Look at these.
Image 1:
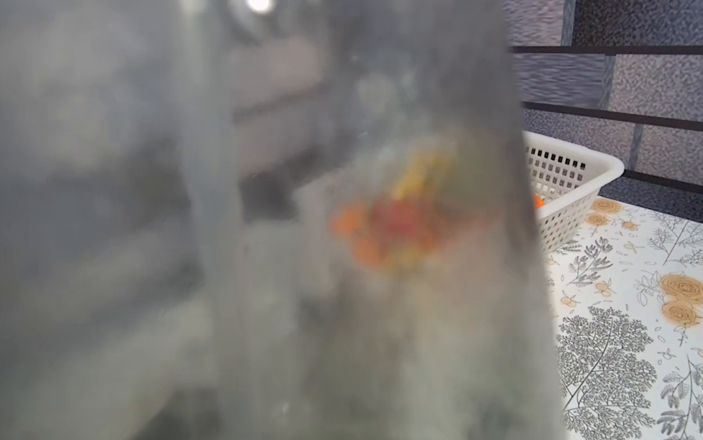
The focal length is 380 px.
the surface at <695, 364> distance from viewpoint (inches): 14
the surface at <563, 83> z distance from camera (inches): 26
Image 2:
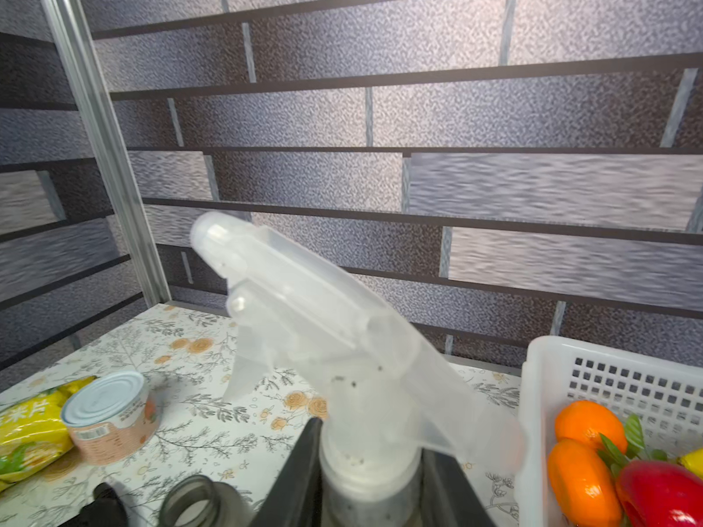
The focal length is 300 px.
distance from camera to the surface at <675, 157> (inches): 12
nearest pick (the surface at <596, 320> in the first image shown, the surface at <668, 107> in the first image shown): surface at <596, 320> in the first image shown
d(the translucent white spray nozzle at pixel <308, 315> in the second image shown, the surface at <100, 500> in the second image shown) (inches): 15
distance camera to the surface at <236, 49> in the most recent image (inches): 18
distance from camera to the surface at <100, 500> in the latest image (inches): 12
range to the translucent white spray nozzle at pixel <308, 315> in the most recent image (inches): 3
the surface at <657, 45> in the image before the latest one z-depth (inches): 21
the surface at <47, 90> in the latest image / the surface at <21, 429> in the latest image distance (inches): 19
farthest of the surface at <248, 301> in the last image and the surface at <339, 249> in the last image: surface at <339, 249> in the last image
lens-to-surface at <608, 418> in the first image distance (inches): 13
